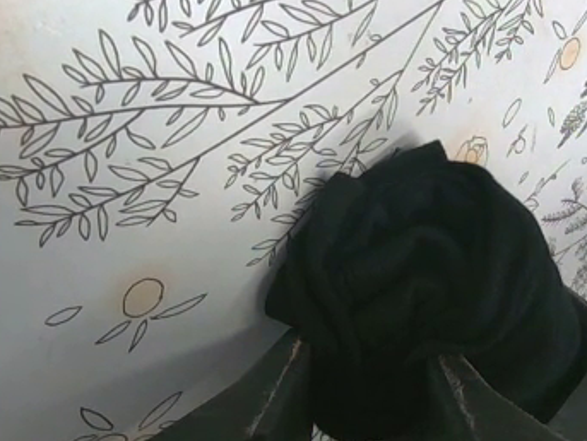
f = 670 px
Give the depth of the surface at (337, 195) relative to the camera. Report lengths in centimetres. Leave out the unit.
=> 14.3
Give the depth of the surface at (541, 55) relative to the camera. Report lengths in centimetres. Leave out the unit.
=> 17.4
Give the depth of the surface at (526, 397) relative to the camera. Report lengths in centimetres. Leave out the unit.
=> 13.9
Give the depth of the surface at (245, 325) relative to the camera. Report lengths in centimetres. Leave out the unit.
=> 14.9
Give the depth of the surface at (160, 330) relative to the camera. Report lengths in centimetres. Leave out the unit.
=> 13.4
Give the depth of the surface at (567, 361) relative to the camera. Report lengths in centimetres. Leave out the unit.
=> 14.6
